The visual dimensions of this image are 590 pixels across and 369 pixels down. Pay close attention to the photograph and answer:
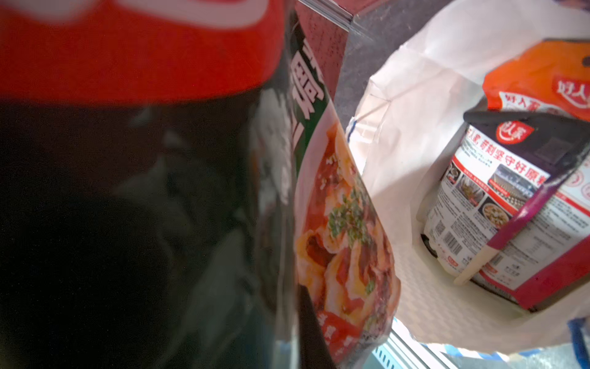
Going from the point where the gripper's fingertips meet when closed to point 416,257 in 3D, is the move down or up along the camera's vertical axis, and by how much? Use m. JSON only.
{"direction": "down", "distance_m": 0.077}

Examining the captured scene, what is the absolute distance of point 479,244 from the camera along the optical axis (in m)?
0.276

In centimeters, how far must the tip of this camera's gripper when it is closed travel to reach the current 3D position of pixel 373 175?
27.6

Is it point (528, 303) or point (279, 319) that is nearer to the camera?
point (279, 319)

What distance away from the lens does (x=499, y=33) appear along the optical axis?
19.6cm

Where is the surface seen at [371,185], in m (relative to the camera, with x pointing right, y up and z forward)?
(0.130, -0.007, 0.336)

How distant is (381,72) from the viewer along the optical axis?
247 millimetres

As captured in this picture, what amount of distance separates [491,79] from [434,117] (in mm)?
70

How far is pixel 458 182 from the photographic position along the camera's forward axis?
32.0 centimetres

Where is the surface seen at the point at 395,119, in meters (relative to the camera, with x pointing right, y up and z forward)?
(0.152, 0.083, 0.299)

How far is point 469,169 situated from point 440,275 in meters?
0.164

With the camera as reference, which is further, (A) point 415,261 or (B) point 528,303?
(A) point 415,261

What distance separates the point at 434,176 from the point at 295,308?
0.394 metres

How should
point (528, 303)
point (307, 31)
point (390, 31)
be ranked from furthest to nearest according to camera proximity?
point (307, 31), point (390, 31), point (528, 303)

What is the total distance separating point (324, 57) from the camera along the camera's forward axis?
0.755 m

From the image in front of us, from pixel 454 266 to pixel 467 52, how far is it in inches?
10.74

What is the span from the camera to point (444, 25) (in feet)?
0.627

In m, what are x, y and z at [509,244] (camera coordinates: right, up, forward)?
(0.267, -0.072, 0.251)

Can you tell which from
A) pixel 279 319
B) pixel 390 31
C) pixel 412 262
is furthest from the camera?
pixel 390 31

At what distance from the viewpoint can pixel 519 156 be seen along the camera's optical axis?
232 millimetres

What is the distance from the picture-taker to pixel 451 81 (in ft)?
0.884

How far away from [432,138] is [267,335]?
37.2 centimetres

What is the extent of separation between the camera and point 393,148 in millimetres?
322

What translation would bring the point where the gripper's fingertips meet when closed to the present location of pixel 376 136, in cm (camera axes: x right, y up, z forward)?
(12.5, 11.0, 20.7)

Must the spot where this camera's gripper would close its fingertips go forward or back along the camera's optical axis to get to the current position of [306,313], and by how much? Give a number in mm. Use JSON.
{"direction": "back", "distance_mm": 21}

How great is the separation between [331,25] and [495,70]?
63.3cm

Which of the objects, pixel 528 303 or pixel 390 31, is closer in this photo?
pixel 528 303
